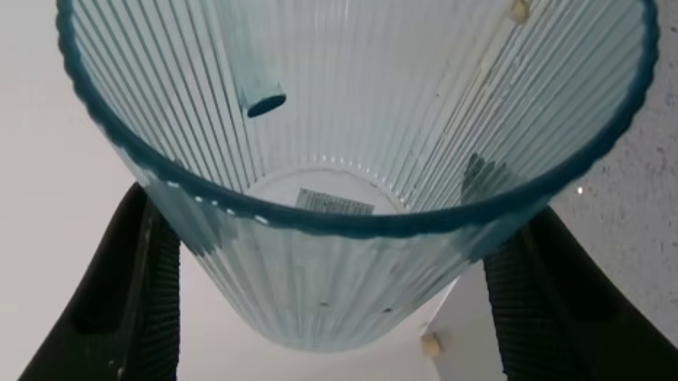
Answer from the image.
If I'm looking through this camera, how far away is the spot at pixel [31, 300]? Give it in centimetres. It's about 55.6 centimetres away.
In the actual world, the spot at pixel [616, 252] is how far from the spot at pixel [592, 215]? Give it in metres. approx 0.033 metres
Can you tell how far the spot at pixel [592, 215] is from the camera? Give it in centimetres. The depth is 41.1 centimetres.
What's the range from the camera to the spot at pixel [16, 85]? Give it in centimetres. Depth: 36.1 centimetres.
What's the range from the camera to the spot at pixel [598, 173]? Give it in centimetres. Depth: 38.7 centimetres.
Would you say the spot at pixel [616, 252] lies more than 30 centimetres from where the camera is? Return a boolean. True
